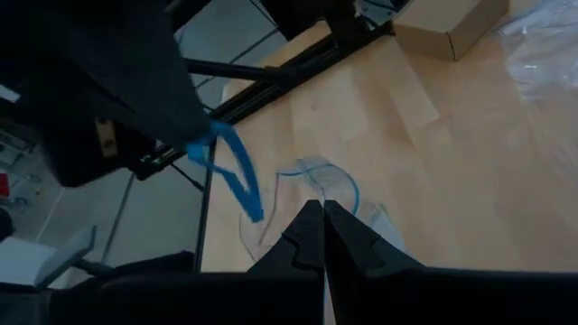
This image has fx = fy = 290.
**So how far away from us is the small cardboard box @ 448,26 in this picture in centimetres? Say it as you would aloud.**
Thirty-seven centimetres

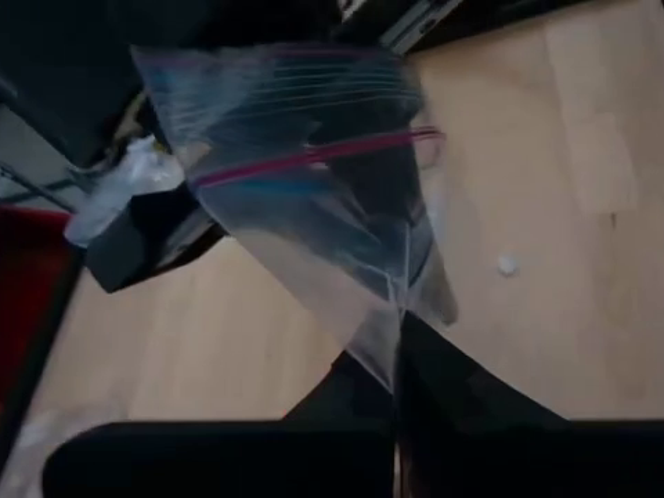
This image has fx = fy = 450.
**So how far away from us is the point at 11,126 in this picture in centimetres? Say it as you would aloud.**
Three hundred eight centimetres

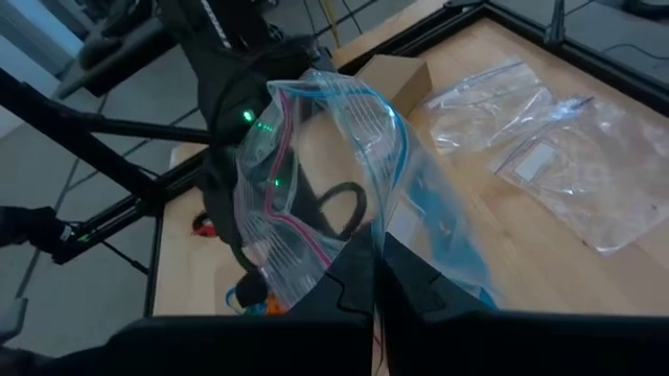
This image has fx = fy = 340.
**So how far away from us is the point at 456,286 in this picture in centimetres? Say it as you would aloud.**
Seven centimetres

